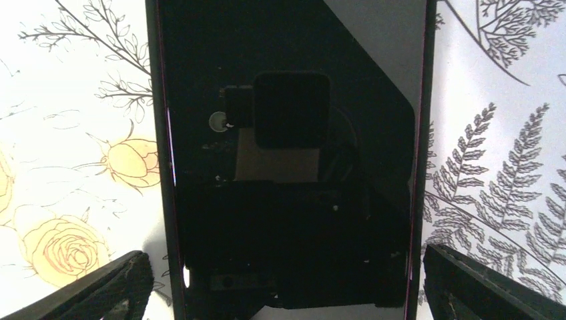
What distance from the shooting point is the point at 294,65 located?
8.7cm

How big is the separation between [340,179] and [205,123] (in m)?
0.047

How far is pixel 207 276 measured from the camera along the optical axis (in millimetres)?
98

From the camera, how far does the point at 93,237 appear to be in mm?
94

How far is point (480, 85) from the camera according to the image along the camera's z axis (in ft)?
0.299

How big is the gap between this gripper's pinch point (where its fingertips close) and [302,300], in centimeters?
1.7

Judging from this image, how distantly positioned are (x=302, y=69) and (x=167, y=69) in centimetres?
4.1

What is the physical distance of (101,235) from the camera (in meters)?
0.094

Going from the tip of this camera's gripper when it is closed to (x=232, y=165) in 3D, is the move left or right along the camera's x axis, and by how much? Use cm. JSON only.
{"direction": "left", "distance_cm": 1.8}

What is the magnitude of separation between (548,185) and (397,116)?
6.0 centimetres

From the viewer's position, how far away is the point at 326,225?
0.318 feet

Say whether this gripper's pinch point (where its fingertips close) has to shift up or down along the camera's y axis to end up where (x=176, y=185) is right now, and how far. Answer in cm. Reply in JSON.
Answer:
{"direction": "up", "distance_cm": 2.7}

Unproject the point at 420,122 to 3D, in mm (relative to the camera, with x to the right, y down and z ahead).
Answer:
(44, -13, 92)

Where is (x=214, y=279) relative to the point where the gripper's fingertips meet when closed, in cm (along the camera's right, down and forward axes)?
(-2.6, 0.7, 0.3)

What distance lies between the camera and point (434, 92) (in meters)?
0.091

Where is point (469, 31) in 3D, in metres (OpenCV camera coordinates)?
(0.057, -0.041, 0.088)

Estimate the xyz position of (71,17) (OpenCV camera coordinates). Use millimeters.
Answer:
(-61, -42, 82)

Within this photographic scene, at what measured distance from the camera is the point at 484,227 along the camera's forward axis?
0.327 feet

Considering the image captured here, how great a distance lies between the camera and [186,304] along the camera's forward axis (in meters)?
0.100

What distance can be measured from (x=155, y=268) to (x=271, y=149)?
0.186 ft

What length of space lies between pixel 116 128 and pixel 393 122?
8.7cm
